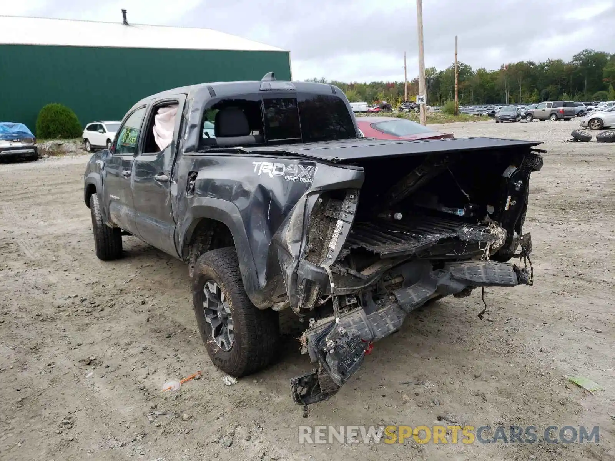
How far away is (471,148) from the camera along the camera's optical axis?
296cm

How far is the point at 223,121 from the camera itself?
4152mm

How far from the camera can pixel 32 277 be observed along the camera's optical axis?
5.69 metres

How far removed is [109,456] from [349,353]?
1.48 metres

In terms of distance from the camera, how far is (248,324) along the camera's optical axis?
3148mm

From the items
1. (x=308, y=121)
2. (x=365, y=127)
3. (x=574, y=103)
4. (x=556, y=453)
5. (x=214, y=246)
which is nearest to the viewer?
(x=556, y=453)

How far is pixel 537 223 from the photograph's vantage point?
23.4 ft

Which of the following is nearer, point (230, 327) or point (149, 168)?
point (230, 327)

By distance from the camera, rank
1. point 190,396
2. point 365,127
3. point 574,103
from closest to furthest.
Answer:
1. point 190,396
2. point 365,127
3. point 574,103

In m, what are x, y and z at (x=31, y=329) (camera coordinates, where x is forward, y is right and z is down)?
(4.34, -2.50, 0.90)

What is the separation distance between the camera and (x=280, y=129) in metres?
4.39

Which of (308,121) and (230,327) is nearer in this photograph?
(230,327)

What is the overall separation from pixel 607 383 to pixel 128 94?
106ft

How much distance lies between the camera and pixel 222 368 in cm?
343

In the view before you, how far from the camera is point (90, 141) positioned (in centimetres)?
2319

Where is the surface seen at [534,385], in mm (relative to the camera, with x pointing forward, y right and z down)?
(3201, 1517, 1041)

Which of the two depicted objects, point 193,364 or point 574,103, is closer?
point 193,364

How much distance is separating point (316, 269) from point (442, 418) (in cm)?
128

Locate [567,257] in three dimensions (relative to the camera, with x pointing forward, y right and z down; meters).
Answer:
(5.59, 3.03, 0.32)

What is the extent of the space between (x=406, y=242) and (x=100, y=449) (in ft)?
7.17

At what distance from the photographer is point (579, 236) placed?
6398 mm

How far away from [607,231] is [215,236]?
551 cm

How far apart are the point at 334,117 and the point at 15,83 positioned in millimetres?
28897
